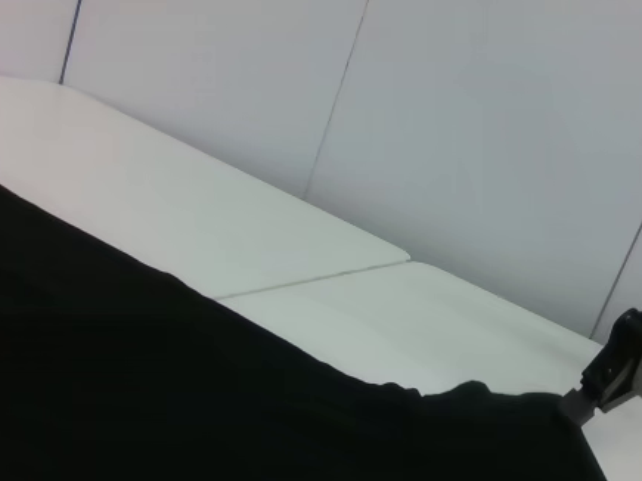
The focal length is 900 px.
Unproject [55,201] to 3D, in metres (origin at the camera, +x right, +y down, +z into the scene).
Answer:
(-0.210, -0.031, 0.725)

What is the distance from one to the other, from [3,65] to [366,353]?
635 millimetres

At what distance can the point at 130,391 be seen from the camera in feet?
1.544

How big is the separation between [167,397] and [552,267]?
0.521 meters

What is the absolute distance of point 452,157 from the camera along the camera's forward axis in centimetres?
92.9

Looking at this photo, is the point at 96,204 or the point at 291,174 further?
the point at 291,174

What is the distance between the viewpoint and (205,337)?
561mm

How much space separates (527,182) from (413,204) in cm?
12.3

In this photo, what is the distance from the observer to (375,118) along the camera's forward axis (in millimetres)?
963

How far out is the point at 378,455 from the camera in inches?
19.14

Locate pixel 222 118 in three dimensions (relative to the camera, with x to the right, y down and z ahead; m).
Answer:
(-0.113, -0.139, 1.042)

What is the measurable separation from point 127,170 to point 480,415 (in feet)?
1.504

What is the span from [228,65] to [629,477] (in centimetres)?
64.7

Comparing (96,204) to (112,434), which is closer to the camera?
(112,434)

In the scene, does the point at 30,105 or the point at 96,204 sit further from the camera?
the point at 30,105

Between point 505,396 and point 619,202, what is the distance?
1.043 ft

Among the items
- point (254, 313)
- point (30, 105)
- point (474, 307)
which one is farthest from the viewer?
point (30, 105)

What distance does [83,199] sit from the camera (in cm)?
75.1

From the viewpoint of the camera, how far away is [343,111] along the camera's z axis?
97.9 cm

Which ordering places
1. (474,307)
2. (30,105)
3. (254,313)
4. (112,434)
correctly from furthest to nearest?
1. (30,105)
2. (474,307)
3. (254,313)
4. (112,434)

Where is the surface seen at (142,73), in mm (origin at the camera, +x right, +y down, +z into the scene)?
(-209, -196, 1074)

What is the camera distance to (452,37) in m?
0.918

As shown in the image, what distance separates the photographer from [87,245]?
64.7cm
